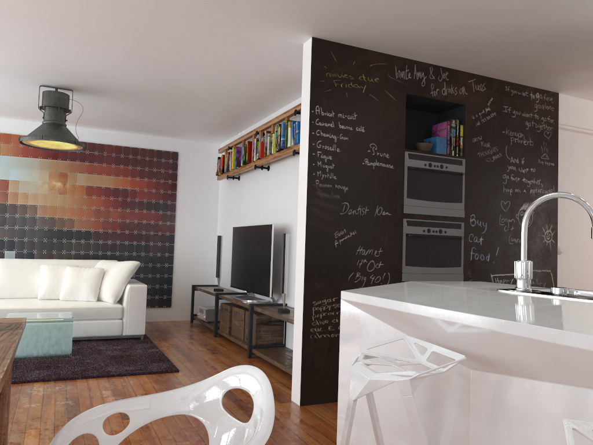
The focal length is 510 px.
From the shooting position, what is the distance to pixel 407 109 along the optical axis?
4264mm

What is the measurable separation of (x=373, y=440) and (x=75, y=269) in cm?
447

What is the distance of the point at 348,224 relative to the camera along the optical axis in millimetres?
3616

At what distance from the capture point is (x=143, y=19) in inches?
132

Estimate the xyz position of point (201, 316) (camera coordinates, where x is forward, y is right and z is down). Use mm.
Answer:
(6446, -1196, 1174)

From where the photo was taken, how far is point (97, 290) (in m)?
5.46

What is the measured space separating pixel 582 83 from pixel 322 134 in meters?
2.42

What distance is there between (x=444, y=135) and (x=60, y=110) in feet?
11.5

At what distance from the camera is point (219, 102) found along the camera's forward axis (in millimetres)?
5255

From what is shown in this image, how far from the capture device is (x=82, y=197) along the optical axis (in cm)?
658

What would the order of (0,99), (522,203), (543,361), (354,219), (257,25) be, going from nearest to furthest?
(543,361)
(257,25)
(354,219)
(522,203)
(0,99)

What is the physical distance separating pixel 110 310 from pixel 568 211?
4585 millimetres

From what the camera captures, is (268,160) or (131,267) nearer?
(268,160)

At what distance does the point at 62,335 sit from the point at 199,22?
2.97 metres

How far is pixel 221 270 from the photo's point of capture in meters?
7.04

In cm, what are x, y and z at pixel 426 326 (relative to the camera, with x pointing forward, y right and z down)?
(173, 44, 35)

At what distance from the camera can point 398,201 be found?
12.5 feet

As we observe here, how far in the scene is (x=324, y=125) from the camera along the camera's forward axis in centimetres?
356

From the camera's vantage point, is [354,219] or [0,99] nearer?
[354,219]

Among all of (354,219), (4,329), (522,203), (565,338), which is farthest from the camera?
(522,203)

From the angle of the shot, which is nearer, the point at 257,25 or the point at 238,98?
the point at 257,25

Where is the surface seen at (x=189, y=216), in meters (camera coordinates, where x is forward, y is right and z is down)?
(7.17, -1.49, -0.08)

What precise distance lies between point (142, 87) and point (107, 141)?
218 centimetres
